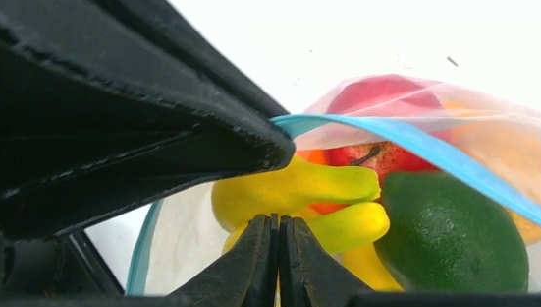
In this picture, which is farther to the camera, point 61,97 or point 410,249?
point 410,249

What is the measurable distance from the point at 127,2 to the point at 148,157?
0.04 m

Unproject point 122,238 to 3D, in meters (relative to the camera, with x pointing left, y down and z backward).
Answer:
(0.136, 0.078, -0.394)

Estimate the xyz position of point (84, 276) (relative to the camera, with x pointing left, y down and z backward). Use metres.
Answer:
(0.167, 0.111, -0.385)

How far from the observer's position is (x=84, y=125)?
0.09 metres

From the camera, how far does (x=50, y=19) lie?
0.07 meters

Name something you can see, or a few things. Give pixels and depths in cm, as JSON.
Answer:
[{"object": "dark green avocado", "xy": [452, 231], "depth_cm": 18.7}]

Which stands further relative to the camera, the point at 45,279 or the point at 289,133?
the point at 45,279

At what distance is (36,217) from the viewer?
10.6 cm

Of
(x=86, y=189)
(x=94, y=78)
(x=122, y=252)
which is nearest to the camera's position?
(x=94, y=78)

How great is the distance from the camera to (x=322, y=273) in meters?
0.09

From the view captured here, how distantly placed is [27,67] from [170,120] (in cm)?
3.2

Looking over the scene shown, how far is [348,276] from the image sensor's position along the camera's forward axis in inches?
3.46

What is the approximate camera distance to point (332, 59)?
1.275 feet

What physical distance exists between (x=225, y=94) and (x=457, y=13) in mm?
336

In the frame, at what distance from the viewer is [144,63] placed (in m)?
0.08

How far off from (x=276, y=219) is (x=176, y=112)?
0.06m

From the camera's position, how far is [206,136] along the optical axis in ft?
0.35
